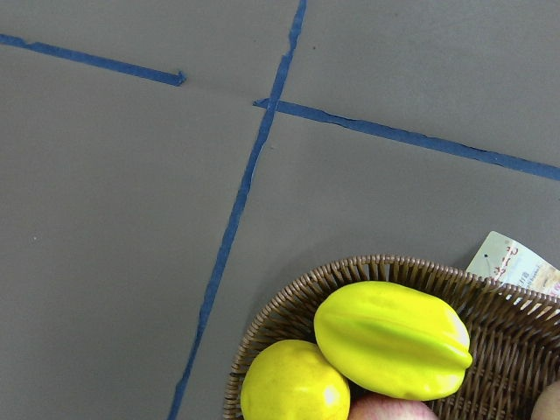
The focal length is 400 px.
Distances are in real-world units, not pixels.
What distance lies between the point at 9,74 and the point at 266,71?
269 millimetres

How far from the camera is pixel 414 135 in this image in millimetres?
336

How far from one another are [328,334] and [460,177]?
6.60 inches

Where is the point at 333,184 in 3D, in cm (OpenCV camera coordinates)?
(4.5, -2.1, 34.3)

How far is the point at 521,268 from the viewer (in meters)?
0.304

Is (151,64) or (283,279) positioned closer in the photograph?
(283,279)

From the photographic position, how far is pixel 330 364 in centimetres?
26.9

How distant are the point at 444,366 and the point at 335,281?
0.089 metres

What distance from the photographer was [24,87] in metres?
0.406

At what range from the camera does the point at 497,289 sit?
0.890 feet

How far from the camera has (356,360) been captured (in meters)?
0.259

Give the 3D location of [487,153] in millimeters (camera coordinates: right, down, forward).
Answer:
(166, -44, 324)

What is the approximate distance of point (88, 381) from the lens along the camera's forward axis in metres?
0.365

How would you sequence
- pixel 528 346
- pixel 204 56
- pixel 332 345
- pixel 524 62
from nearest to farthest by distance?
pixel 332 345 < pixel 528 346 < pixel 524 62 < pixel 204 56

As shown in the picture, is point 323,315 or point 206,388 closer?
point 323,315

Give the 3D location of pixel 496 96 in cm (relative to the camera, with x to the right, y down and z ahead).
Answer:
(17.5, -9.1, 32.7)

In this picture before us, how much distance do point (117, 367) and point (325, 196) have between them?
0.240 metres

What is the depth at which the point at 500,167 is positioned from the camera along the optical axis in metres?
0.322

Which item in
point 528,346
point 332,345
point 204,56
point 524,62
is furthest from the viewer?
point 204,56

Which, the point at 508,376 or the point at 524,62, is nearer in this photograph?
the point at 508,376

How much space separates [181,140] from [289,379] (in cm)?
22.7

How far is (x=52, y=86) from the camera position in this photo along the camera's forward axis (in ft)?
1.315

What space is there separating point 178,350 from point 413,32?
0.340 meters
